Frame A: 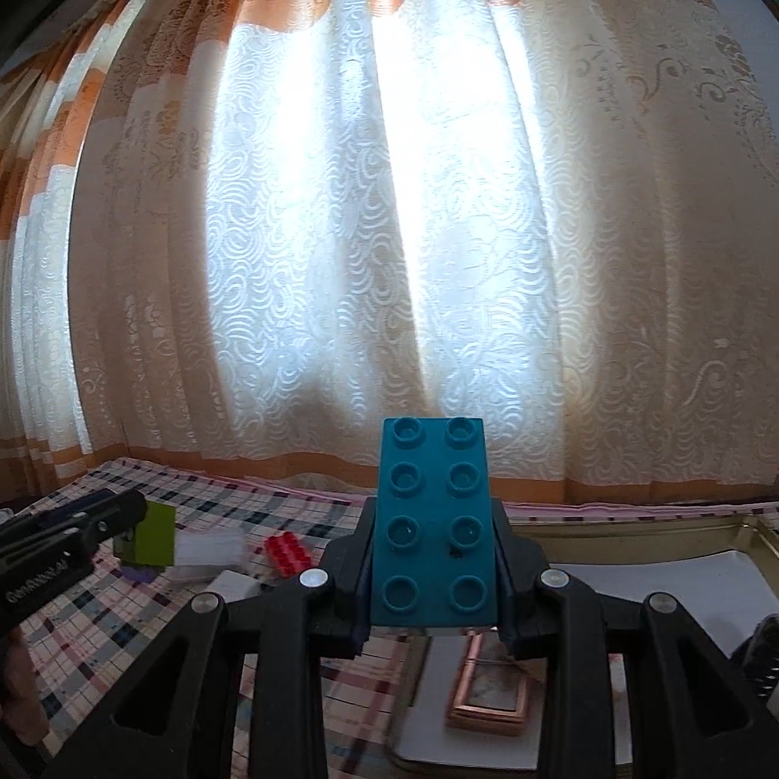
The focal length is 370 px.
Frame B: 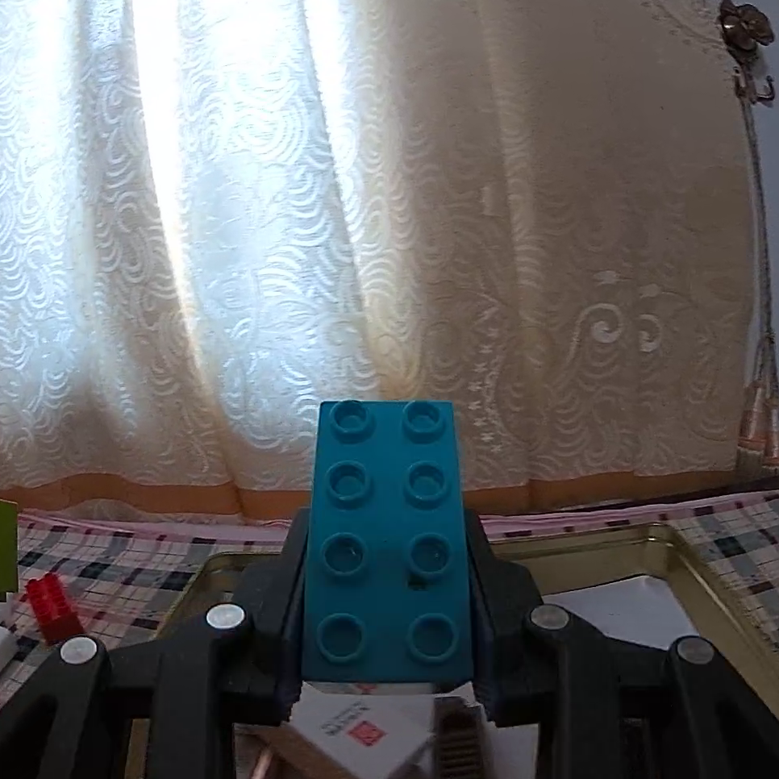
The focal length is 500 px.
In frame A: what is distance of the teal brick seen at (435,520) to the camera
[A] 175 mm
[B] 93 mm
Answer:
B
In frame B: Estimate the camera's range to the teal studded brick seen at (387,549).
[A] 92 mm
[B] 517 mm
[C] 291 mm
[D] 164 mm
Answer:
A
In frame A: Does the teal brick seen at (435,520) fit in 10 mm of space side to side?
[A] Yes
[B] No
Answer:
B
